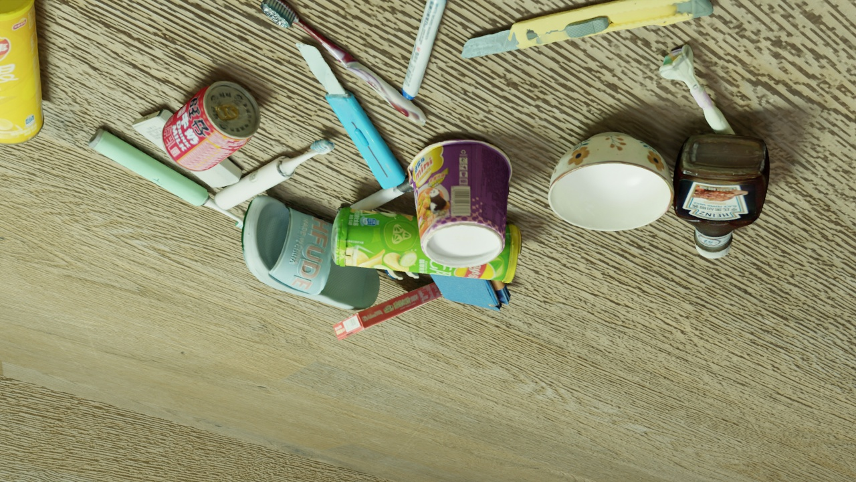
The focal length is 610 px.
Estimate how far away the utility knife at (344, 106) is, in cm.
61.9
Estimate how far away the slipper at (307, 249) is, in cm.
81.3
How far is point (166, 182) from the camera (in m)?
0.763
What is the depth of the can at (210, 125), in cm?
62.4
